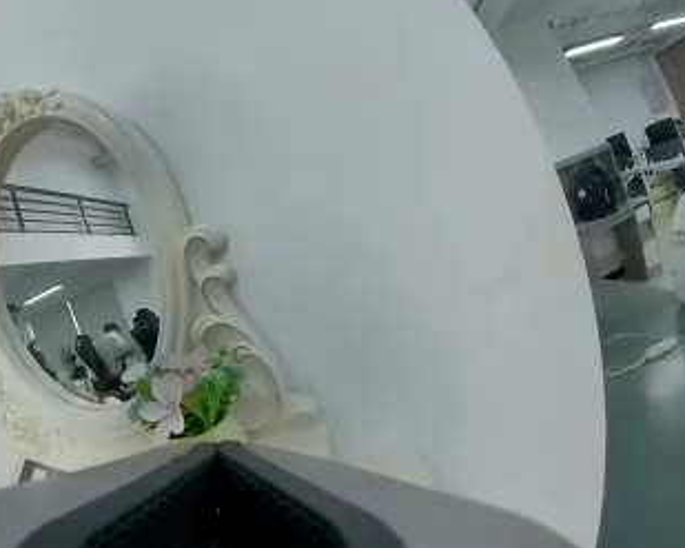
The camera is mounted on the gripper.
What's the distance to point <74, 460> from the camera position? 45.4 centimeters
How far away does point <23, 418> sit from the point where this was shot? 45.2 centimeters
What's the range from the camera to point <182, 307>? 44.3 centimeters
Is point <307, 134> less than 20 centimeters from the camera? No
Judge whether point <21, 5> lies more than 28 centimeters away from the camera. Yes
